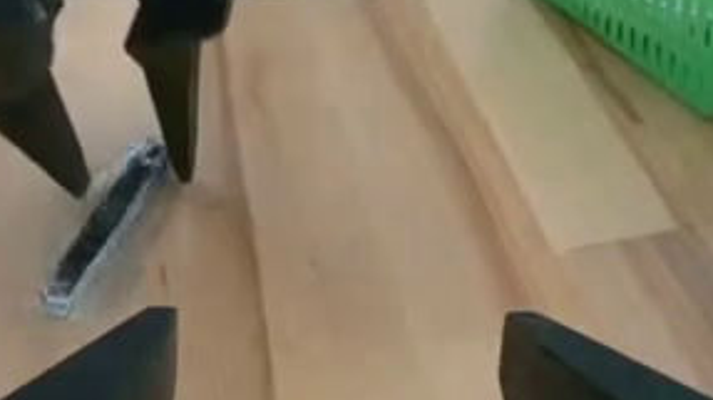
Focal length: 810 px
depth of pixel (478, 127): 30 centimeters.
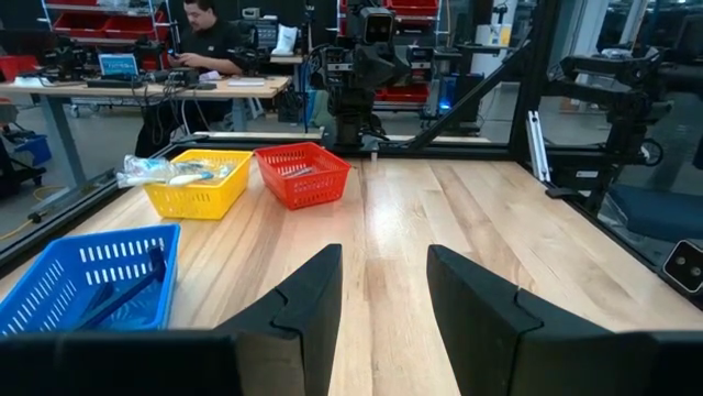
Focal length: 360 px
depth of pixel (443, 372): 28 centimeters.
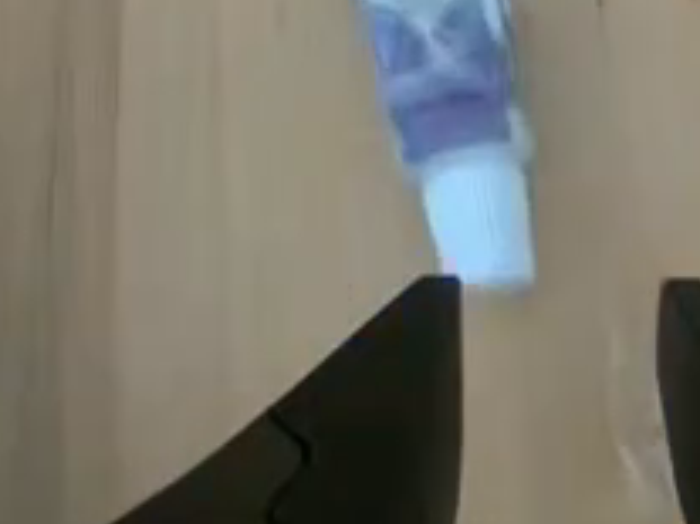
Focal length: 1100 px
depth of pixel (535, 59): 19 centimeters.
